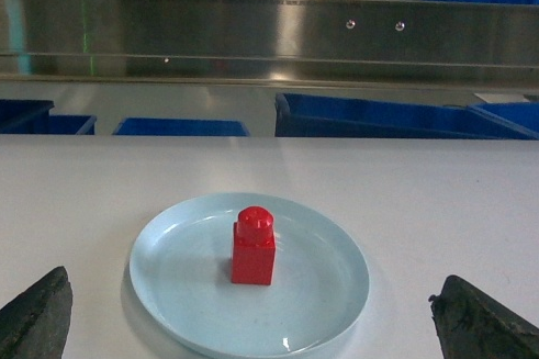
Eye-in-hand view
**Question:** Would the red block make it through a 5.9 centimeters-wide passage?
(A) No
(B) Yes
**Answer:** (B)

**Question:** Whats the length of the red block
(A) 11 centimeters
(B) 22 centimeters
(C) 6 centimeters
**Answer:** (C)

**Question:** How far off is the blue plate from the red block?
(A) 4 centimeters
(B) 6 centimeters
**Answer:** (B)

